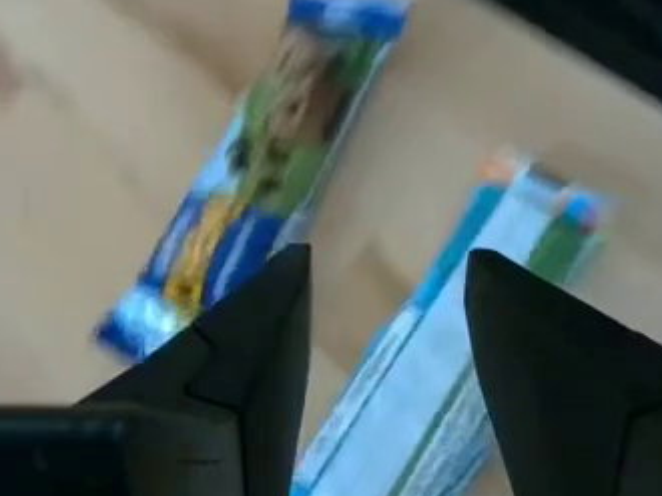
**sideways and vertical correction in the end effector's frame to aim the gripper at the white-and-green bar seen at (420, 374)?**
Right by 0.3 in, down by 1.6 in

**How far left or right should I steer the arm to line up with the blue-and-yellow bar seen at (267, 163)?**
Left by 1.2 in

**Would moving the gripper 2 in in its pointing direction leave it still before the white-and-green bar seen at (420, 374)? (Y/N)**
N

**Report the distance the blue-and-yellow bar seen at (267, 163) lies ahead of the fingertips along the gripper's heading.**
3.1 in

